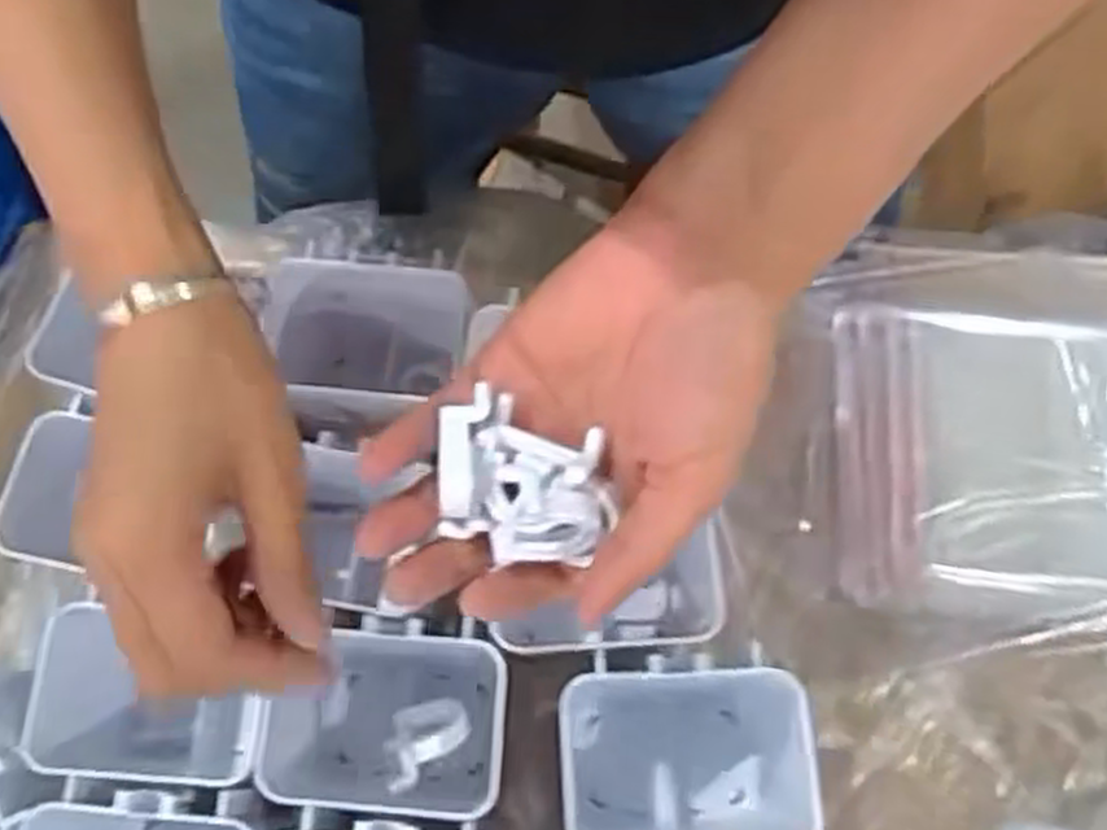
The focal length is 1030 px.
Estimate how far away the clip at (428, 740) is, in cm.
39.8
